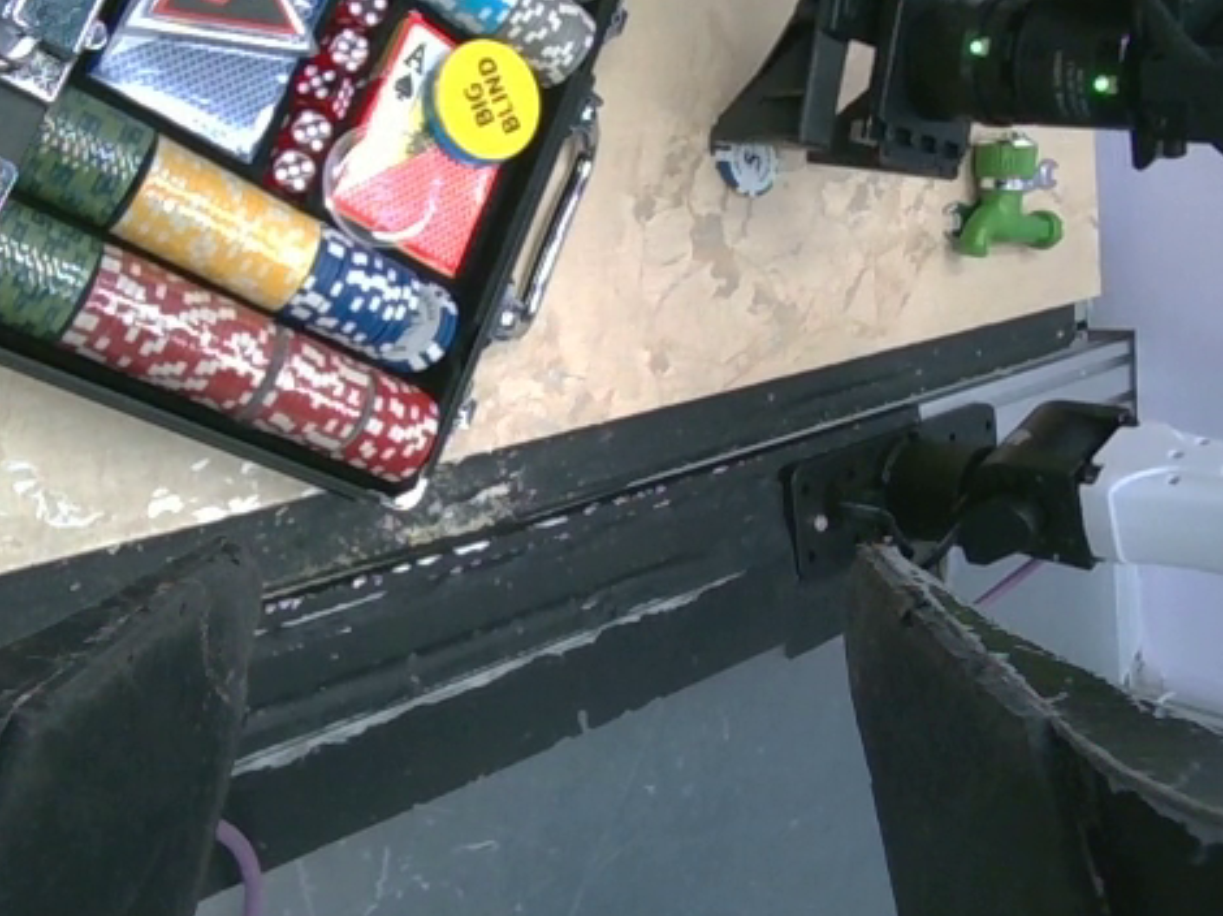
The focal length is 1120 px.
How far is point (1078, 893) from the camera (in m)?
0.075
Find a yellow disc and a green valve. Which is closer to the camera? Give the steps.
Yellow disc: pixel (485, 94), depth ≈ 47.2 cm
Green valve: pixel (990, 225), depth ≈ 73.6 cm
Comparison: 47.2 < 73.6
Closer to the camera: yellow disc
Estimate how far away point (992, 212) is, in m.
0.736
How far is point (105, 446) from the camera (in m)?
0.423
